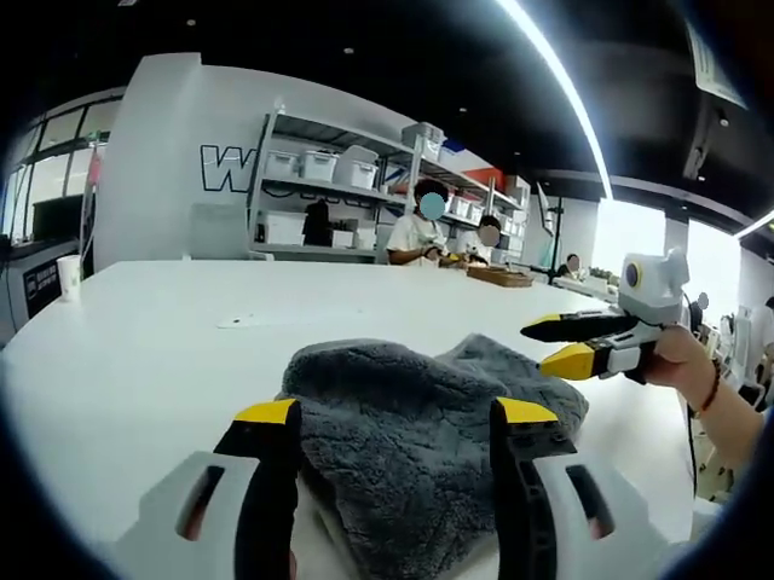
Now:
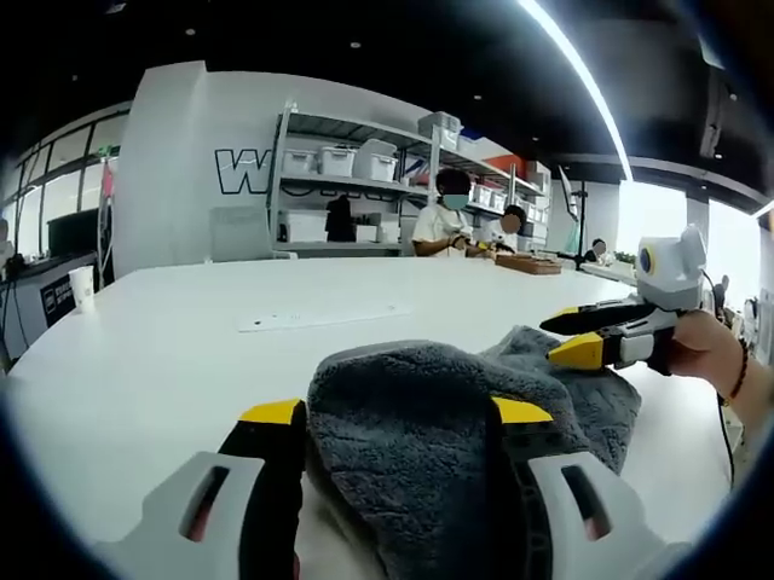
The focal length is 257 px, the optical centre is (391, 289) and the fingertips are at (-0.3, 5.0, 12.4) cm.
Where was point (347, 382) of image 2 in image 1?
[316, 370]
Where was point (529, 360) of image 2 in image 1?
[478, 364]
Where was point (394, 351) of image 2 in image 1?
[354, 346]
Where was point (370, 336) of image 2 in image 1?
[337, 334]
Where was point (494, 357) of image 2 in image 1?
[447, 359]
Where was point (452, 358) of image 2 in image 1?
[402, 355]
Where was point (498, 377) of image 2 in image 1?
[442, 373]
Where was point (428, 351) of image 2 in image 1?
[382, 348]
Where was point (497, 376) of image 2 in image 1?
[440, 372]
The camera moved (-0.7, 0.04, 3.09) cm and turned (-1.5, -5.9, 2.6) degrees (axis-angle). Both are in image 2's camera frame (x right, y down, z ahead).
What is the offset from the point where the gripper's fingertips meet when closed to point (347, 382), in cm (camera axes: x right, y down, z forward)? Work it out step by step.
Same point in image 1: (316, 370)
Lens distortion: small
Corrected for the turn = (316, 370) rotated by (1.5, 5.9, -2.6) degrees = (348, 363)
Shift in y = 363 - 382 = -19 px
Pixels from centre = 363 - 289 = 74 px
Depth = (focal length × move down - pixels from centre × move ahead) / shift = (257 × 0.04 - 74 × 3.09) / (-19) = (10.28 - 228.66) / (-19) = -218.38 / (-19) = 11.5 cm
Right of the camera ≈ -2.1 cm
Down from the camera ≈ 4.4 cm
From the fingertips = (right, down, depth) - fingertips = (-2.1, 4.4, 11.5) - (-0.3, 5.0, 12.4) = (-1.8, -0.6, -0.9) cm
Between the fingers? yes
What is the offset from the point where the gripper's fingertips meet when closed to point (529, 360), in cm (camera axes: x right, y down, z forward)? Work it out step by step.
Same point in image 1: (478, 364)
Lens distortion: too large to triangulate
Depth by eye ≈ 19.5 cm
Right of the camera ≈ 12.0 cm
Down from the camera ≈ 6.2 cm
From the fingertips = (right, down, depth) - fingertips = (12.0, 6.2, 19.5) - (-0.3, 5.0, 12.4) = (12.3, 1.2, 7.1) cm
Between the fingers? no
